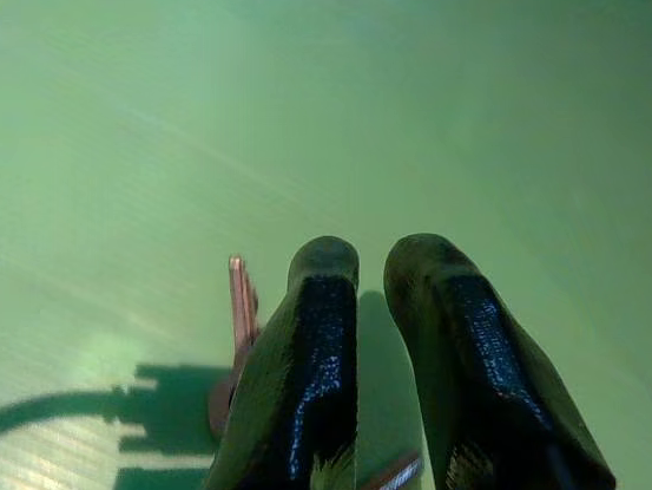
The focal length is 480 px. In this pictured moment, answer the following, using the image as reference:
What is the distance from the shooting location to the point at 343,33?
0.20m

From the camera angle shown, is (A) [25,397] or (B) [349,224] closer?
(A) [25,397]

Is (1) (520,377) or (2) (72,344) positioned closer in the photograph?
(1) (520,377)

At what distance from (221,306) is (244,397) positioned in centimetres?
6.9

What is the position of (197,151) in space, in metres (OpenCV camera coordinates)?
(-0.041, -0.030, 0.152)

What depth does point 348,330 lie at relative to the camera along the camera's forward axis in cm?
6.9

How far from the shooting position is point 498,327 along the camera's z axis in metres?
0.07

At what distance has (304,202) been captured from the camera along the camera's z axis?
155mm

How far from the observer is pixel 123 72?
0.16m

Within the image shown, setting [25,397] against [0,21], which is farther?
[0,21]

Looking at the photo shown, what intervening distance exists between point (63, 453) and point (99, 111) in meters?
0.10

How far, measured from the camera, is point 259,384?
0.208 ft

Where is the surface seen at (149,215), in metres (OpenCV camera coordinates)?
(-0.050, -0.009, 0.137)

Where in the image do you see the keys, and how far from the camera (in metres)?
(238, 338), 0.127 metres

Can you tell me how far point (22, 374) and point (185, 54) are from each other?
11.5 cm

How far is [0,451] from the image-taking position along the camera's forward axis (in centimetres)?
10.5

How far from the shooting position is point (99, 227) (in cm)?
13.2

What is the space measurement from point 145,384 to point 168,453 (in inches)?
0.67
